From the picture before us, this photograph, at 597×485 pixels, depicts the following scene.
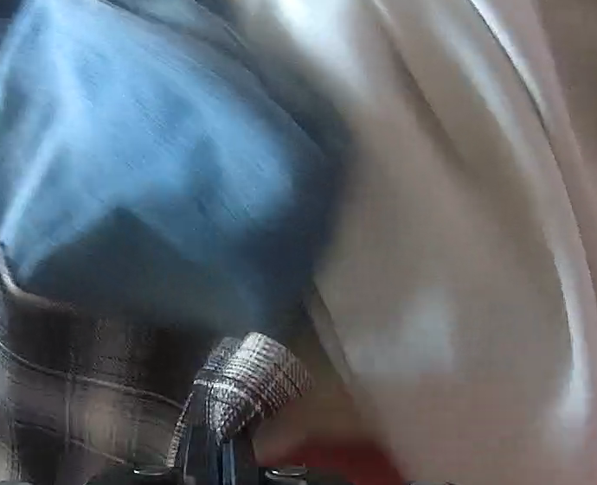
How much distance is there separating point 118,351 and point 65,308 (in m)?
0.024

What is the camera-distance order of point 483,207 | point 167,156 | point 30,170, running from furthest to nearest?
point 30,170 > point 167,156 > point 483,207

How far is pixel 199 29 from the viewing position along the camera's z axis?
182 mm

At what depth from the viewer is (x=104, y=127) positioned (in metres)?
0.222

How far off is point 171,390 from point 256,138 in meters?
0.097

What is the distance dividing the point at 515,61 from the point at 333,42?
0.047 meters

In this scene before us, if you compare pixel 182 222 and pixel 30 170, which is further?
pixel 30 170

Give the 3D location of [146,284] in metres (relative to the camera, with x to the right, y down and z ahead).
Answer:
(-0.047, 0.013, 0.195)

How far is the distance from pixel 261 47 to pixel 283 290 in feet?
0.229

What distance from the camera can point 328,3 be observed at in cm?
16.5

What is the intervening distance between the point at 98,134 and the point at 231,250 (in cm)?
8.6

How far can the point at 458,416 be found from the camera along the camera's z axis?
169 millimetres

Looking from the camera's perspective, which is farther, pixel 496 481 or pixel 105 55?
pixel 105 55

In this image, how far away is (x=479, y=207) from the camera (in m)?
0.153

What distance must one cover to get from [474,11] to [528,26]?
0.013 metres

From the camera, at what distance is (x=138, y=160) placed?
19.9 centimetres

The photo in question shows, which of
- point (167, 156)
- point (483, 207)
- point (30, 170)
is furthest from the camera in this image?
point (30, 170)

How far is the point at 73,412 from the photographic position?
22.4 cm

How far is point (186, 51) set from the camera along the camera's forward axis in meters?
0.179

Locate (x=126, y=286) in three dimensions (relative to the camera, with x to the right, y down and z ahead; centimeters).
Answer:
(-5.4, 1.4, 19.8)

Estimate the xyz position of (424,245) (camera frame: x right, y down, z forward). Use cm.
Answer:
(3.2, 0.0, 16.0)

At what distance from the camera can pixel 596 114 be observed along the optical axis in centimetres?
14.4
